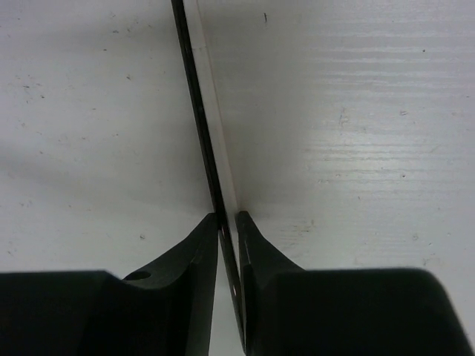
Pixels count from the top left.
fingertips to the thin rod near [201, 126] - 5 cm
